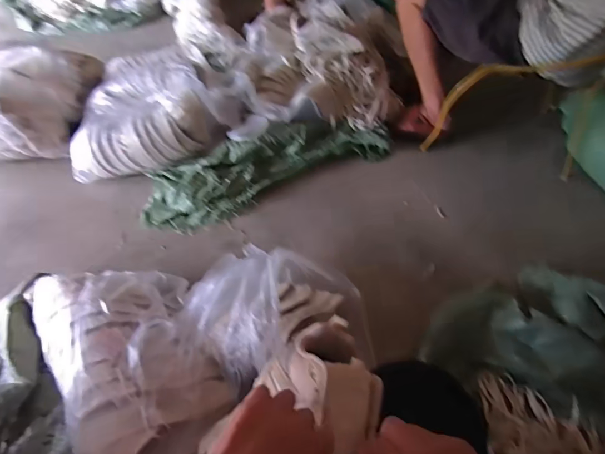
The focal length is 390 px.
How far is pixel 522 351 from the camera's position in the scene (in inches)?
32.91

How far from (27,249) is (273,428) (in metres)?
0.95

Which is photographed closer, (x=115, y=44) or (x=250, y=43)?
(x=250, y=43)

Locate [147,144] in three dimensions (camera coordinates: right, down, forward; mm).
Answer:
(-422, -227, 1047)

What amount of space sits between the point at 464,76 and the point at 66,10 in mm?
1760

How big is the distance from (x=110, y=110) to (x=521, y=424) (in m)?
1.24

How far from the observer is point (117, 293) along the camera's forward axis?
30.16 inches

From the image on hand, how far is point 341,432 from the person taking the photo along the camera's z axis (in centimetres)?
37.5

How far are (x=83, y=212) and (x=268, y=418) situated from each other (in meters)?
1.00

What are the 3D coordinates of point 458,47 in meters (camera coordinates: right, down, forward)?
(0.435, -0.502, 1.054)

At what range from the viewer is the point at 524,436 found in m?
0.72

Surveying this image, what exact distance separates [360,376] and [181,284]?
567 mm

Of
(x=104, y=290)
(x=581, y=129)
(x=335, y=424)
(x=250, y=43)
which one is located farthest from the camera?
(x=250, y=43)

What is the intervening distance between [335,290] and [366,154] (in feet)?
1.72

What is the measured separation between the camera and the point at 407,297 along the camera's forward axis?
3.251 ft

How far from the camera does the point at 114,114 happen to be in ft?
3.51

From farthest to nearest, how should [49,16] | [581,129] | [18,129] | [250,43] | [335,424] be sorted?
[49,16] → [250,43] → [581,129] → [18,129] → [335,424]

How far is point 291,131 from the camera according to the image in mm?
1157

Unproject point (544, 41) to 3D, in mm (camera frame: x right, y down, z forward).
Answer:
(601, -462, 936)

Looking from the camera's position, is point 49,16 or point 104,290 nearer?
point 104,290

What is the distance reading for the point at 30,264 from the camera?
3.164 ft

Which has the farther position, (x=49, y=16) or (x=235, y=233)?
(x=49, y=16)

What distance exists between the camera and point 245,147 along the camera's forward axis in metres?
1.15
